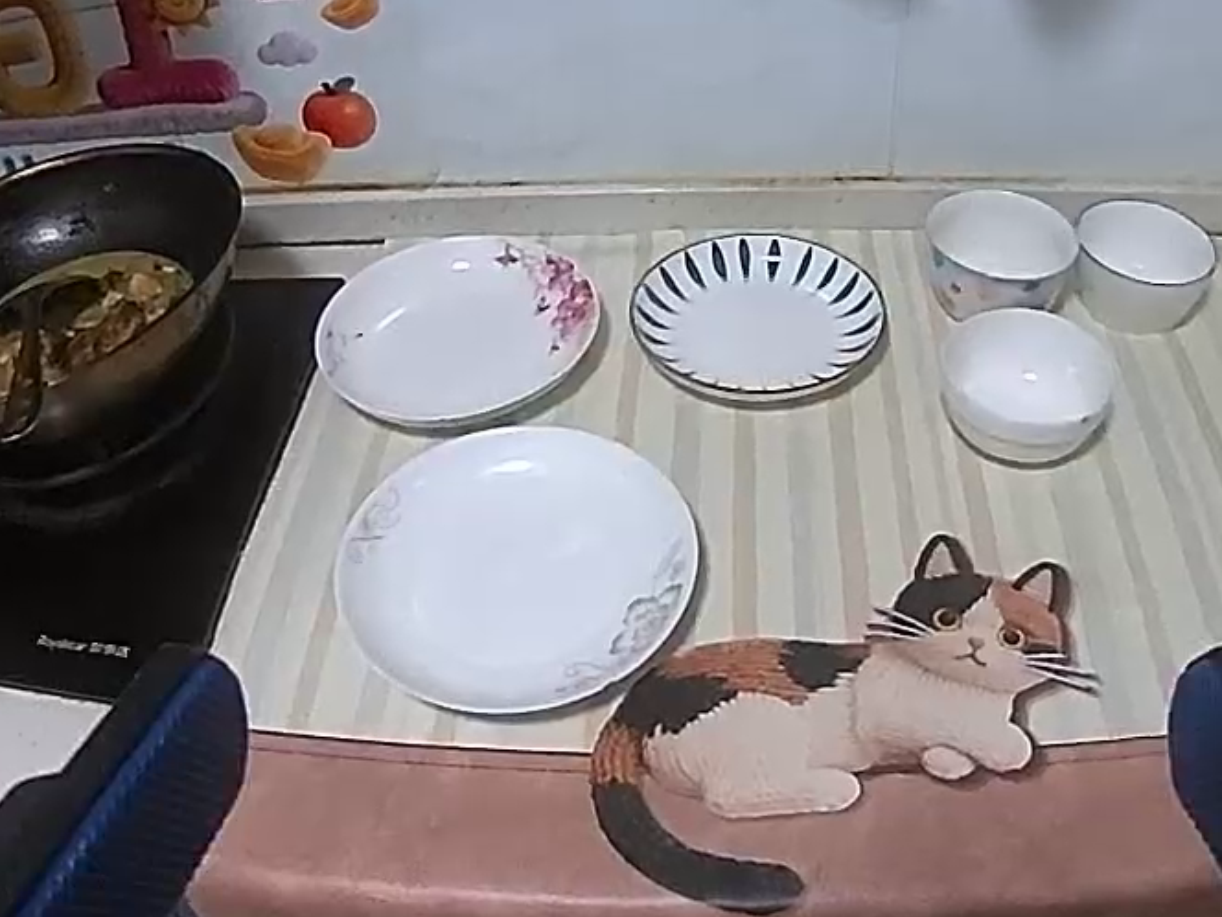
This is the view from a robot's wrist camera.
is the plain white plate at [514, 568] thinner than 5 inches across Nope
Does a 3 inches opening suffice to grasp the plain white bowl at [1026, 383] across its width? Nope
